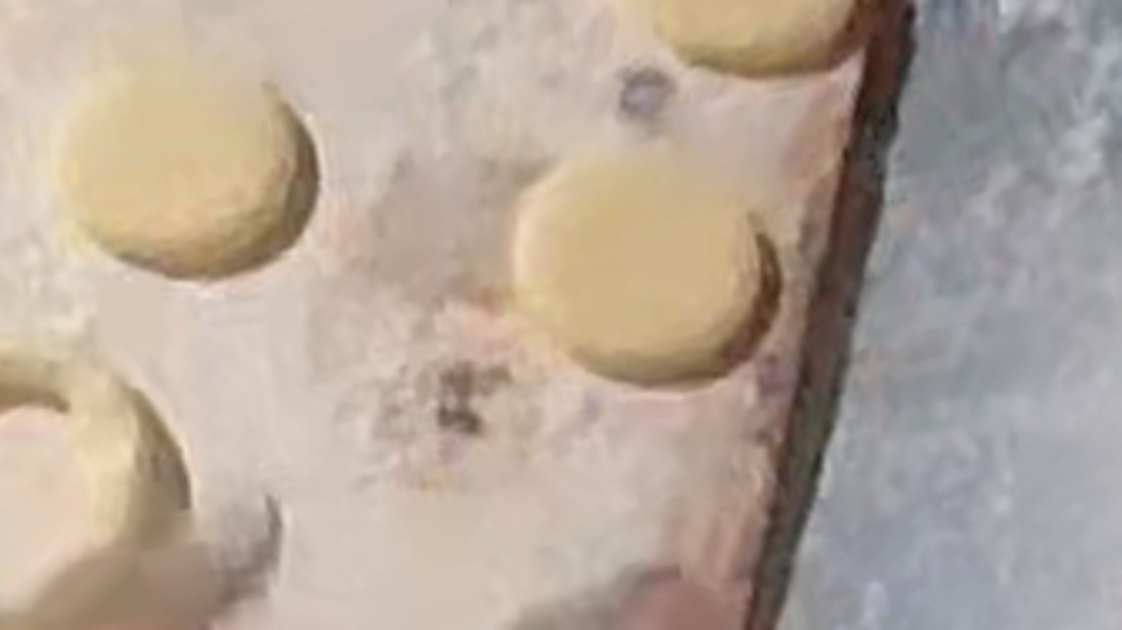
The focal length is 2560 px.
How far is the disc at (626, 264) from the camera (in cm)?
49.5
